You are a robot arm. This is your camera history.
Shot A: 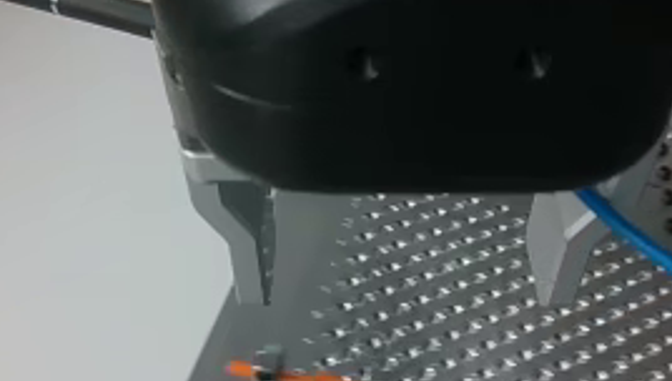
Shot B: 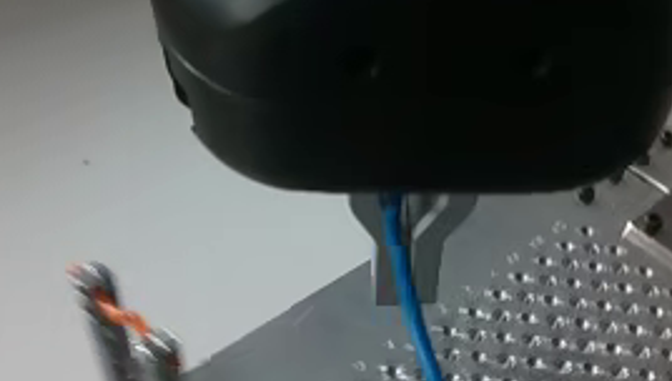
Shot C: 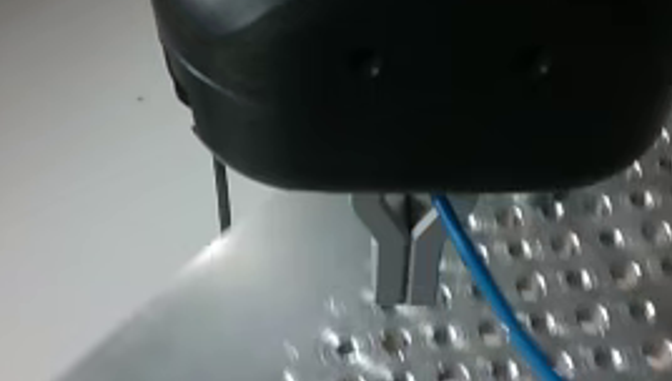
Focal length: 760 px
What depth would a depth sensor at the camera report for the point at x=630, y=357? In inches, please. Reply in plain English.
Approximately 8.1 inches.
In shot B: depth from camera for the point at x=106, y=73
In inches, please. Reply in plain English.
It's 63.9 inches away.
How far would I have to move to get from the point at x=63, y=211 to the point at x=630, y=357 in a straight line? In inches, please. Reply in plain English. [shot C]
Approximately 45.2 inches.
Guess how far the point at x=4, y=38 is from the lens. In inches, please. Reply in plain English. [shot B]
Maybe 66.4 inches.
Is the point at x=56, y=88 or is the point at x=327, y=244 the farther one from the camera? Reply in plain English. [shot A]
That's the point at x=56, y=88.
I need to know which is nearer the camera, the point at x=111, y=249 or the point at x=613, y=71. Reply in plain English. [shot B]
The point at x=613, y=71 sits closer.
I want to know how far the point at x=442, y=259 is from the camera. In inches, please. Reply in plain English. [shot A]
It's 17.7 inches away.
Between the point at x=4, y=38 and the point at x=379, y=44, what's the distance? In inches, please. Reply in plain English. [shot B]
Best guess: 70.5 inches.
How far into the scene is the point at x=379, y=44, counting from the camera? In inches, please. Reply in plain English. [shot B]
3.0 inches.
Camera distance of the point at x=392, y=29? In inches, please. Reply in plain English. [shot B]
It's 3.0 inches away.
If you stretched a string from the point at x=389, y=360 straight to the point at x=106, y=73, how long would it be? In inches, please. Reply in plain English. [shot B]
Around 54.8 inches, point to point.
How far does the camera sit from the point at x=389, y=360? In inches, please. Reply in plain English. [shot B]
14.5 inches from the camera.
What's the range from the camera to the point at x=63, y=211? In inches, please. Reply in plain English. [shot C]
Roughly 48.5 inches.
